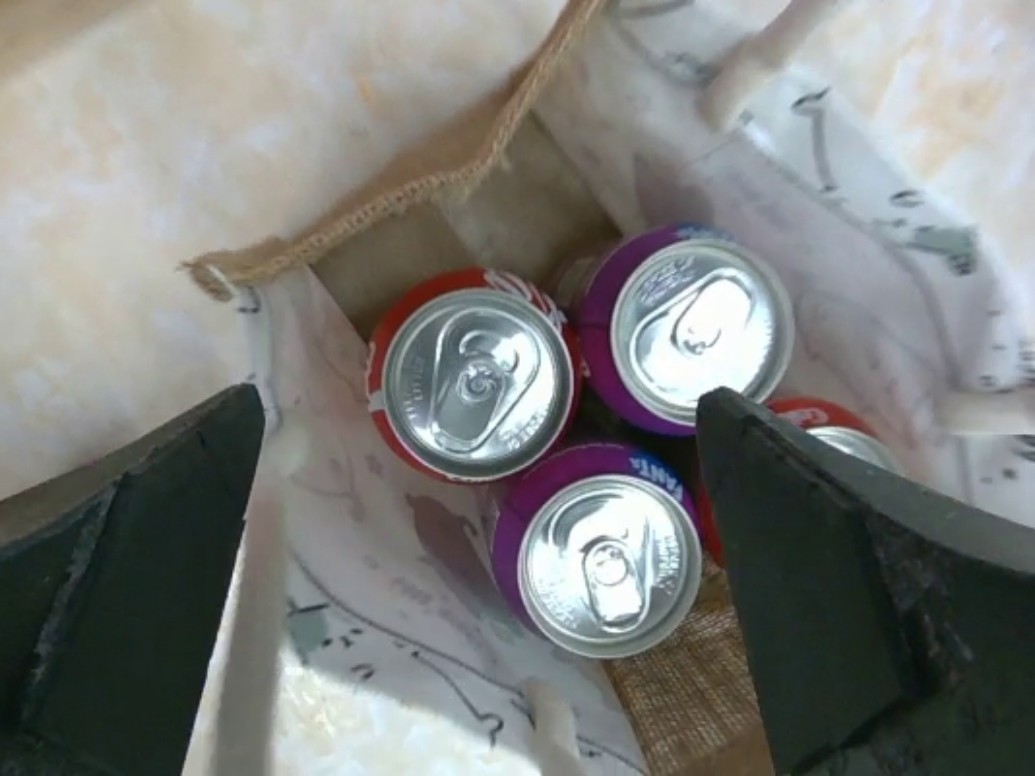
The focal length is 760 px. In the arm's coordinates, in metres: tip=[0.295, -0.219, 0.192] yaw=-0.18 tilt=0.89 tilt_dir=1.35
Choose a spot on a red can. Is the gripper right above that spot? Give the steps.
Red can: pixel (475, 359)
Going straight down, the gripper lands at: (471, 383)
Error right in the picture ≈ 0.002 m
Error up in the picture ≈ 0.006 m
Picture right, in the arm's axes = (cos(yaw), sin(yaw)) = (cos(-0.18), sin(-0.18)) = (0.984, -0.179)
Picture up, in the arm's axes = (-sin(yaw), cos(yaw)) = (0.179, 0.984)
Move = error right * picture right + error up * picture up = 0.002 * (0.984, -0.179) + 0.006 * (0.179, 0.984) = (0.003, 0.006) m
Target = tip + move = (0.295, -0.219) + (0.003, 0.006) = (0.298, -0.213) m
Length of the move = sqrt(0.003^2 + 0.006^2) = 0.007 m
Lined up (within 0.02 m)? 0.007 < 0.02, so yes
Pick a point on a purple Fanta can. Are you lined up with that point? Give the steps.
Purple Fanta can: pixel (683, 315)
Going straight down, the gripper lands at: (471, 383)
Error right in the picture ≈ 0.062 m
Error up in the picture ≈ 0.019 m
Picture right, in the arm's axes = (cos(yaw), sin(yaw)) = (cos(-0.18), sin(-0.18)) = (0.984, -0.179)
Picture up, in the arm's axes = (-sin(yaw), cos(yaw)) = (0.179, 0.984)
Move = error right * picture right + error up * picture up = 0.062 * (0.984, -0.179) + 0.019 * (0.179, 0.984) = (0.064, 0.008) m
Target = tip + move = (0.295, -0.219) + (0.064, 0.008) = (0.359, -0.211) m
Length of the move = sqrt(0.064^2 + 0.008^2) = 0.064 m
Lined up (within 0.02 m)? 0.064 >= 0.02, so no
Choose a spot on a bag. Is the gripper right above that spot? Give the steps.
Bag: pixel (652, 115)
Going straight down, the gripper lands at: (471, 383)
Error right in the picture ≈ 0.055 m
Error up in the picture ≈ 0.079 m
Picture right, in the arm's axes = (cos(yaw), sin(yaw)) = (cos(-0.18), sin(-0.18)) = (0.984, -0.179)
Picture up, in the arm's axes = (-sin(yaw), cos(yaw)) = (0.179, 0.984)
Move = error right * picture right + error up * picture up = 0.055 * (0.984, -0.179) + 0.079 * (0.179, 0.984) = (0.068, 0.068) m
Target = tip + move = (0.295, -0.219) + (0.068, 0.068) = (0.363, -0.151) m
Length of the move = sqrt(0.068^2 + 0.068^2) = 0.096 m
Lined up (within 0.02 m)? 0.096 >= 0.02, so no
